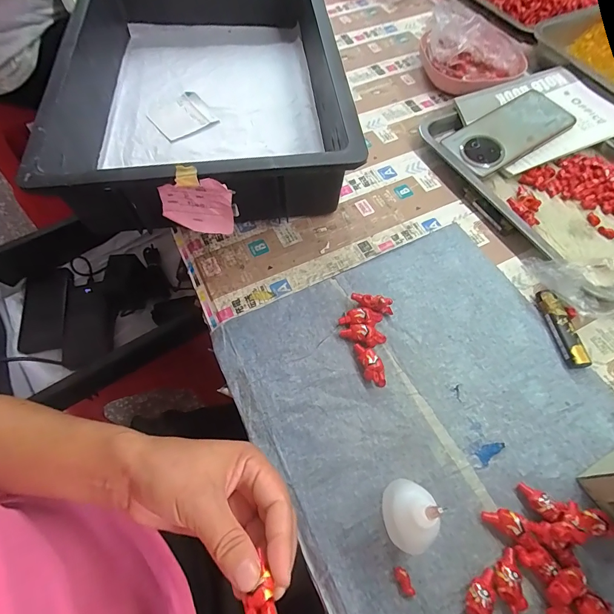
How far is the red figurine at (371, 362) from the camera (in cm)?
33.2
